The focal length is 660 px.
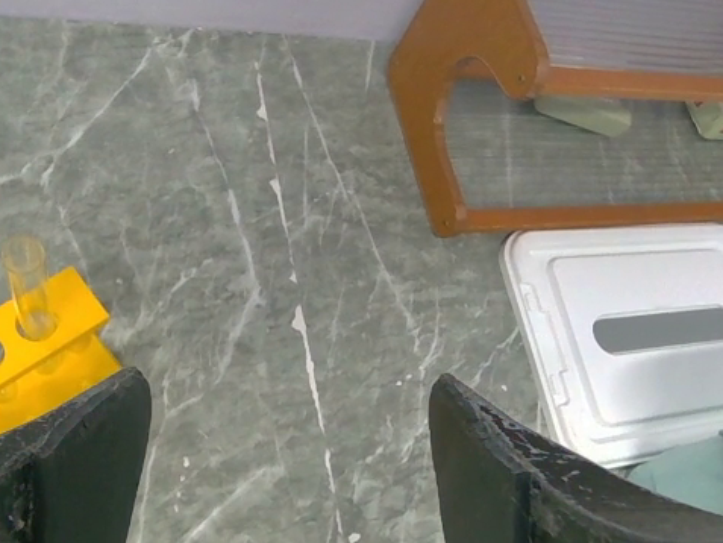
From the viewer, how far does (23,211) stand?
1.527ft

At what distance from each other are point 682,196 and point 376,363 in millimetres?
413

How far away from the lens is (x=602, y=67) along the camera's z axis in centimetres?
50.5

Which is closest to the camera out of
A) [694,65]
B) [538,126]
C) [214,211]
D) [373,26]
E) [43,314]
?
[43,314]

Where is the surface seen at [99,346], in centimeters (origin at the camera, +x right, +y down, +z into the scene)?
(-17.9, 5.1, 43.1)

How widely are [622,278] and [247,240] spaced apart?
34.5 centimetres

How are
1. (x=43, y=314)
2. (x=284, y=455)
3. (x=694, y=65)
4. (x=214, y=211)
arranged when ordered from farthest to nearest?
(x=694, y=65) → (x=214, y=211) → (x=284, y=455) → (x=43, y=314)

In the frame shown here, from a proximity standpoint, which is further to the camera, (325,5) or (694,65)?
(325,5)

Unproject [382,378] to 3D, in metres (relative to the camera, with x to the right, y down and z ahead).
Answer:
(0.016, 0.084, 0.510)

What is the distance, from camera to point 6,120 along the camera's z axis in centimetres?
49.0

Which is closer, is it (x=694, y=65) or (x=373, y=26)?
(x=694, y=65)

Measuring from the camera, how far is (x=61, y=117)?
1.663 ft

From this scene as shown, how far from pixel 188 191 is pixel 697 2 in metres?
0.479

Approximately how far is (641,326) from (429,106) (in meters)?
0.272

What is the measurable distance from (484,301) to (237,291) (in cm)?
21.4

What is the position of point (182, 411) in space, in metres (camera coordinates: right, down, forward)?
(-0.125, 0.098, 0.446)

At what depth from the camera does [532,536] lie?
8.0 cm

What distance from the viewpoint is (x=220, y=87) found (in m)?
0.571

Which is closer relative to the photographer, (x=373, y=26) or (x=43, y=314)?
(x=43, y=314)

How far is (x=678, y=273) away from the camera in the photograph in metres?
0.644

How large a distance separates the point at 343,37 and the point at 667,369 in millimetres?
427

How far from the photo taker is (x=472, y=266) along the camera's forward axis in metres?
0.584

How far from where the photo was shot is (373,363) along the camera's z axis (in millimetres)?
512
